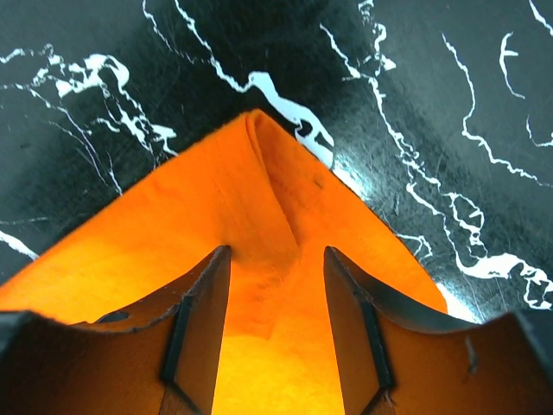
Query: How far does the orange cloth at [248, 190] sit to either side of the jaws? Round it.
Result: Left by 1 cm
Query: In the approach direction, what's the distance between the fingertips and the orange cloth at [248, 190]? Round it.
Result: 2 cm
